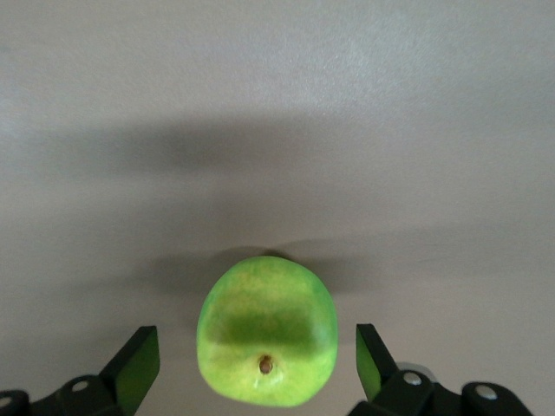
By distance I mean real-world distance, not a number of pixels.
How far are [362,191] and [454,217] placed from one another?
6.3cm

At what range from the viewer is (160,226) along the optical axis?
21.5 centimetres

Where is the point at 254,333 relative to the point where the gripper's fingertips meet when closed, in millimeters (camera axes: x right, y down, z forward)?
(-2, 3, 5)

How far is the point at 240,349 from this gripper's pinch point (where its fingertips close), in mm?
15

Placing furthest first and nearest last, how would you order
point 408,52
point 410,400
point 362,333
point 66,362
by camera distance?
point 66,362 > point 408,52 > point 362,333 > point 410,400

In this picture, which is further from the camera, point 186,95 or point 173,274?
point 173,274

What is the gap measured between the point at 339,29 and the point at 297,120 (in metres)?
0.053

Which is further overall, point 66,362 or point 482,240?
point 66,362

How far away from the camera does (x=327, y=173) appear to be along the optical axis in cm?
20.4

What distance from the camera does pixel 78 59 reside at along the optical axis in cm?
18.6

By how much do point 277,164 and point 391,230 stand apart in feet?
0.277

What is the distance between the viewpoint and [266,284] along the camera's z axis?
181 millimetres

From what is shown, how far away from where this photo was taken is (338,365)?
246mm

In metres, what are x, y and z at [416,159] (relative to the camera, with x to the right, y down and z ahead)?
(0.082, -0.030, 0.201)

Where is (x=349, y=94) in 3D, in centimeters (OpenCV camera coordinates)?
(3.9, -6.5, 19.0)

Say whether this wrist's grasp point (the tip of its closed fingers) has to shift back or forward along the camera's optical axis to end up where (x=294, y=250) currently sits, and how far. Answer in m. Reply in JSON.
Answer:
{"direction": "forward", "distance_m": 0.056}

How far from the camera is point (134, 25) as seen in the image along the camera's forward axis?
181mm

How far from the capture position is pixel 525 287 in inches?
8.87

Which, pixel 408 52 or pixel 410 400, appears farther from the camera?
pixel 408 52

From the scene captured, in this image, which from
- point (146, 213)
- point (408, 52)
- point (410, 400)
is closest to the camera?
point (410, 400)

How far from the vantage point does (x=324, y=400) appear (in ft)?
0.839

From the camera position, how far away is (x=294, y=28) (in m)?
0.181

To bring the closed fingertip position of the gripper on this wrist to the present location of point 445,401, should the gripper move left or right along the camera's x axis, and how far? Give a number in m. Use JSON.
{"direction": "right", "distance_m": 0.060}

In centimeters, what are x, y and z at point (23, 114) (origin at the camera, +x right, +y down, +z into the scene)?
(-15.0, -5.6, 19.5)

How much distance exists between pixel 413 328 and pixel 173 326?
17.0 centimetres

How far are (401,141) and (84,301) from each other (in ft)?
0.771
